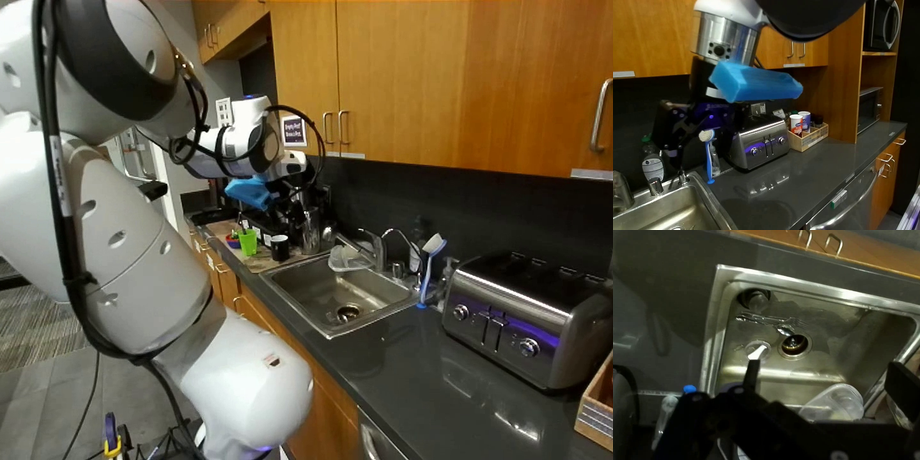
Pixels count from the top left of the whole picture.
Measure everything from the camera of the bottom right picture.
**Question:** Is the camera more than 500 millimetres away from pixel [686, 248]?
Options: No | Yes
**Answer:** No

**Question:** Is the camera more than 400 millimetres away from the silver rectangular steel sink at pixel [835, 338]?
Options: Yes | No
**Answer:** Yes

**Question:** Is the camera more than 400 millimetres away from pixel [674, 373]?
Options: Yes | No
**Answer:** Yes

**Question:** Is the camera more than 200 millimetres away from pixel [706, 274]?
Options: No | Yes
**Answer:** Yes

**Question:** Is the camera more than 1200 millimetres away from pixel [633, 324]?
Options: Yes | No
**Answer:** No

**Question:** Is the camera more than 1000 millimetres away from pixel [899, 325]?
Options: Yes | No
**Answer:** No

